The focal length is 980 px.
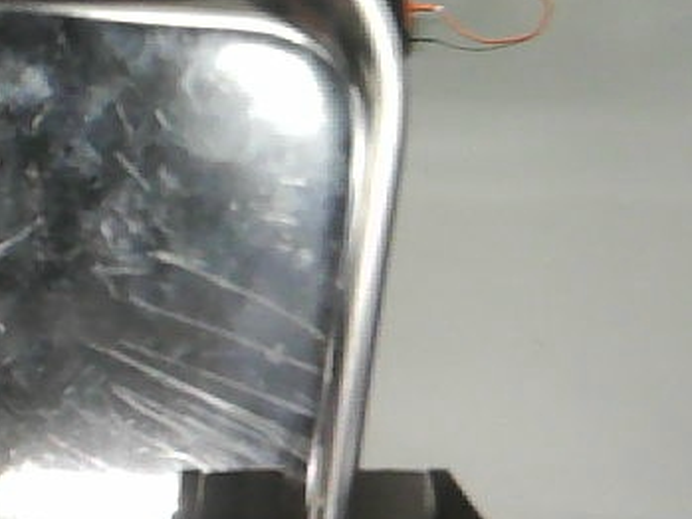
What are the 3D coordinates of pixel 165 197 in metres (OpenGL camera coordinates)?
(-0.035, 0.012, -0.187)

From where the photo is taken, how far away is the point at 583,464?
55.56 inches

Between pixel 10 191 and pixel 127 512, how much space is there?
69 millimetres

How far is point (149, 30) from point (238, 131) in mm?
32

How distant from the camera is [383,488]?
11.3 centimetres

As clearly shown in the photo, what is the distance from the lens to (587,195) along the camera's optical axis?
77.13 inches

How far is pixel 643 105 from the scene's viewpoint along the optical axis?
215.9 cm

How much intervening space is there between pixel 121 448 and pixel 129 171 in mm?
54

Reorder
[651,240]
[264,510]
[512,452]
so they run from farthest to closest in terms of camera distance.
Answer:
[651,240] > [512,452] > [264,510]

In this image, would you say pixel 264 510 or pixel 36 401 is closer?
pixel 264 510

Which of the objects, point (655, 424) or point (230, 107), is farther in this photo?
point (655, 424)

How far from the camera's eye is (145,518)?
0.602ft

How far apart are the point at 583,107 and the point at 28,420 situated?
2124 millimetres

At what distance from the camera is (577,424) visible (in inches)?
58.24

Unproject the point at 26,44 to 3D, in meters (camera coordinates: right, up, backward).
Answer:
(-0.067, 0.045, -0.203)

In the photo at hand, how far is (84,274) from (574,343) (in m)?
1.481

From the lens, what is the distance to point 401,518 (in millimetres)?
107

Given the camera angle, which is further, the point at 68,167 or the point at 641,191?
the point at 641,191

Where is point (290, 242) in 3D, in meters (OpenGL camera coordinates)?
(-0.010, 0.003, -0.179)

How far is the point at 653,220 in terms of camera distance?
1859mm

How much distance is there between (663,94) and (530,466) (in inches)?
43.20

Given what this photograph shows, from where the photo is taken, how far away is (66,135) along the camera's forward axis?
192 mm

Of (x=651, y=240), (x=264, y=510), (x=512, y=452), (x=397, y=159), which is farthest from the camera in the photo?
(x=651, y=240)
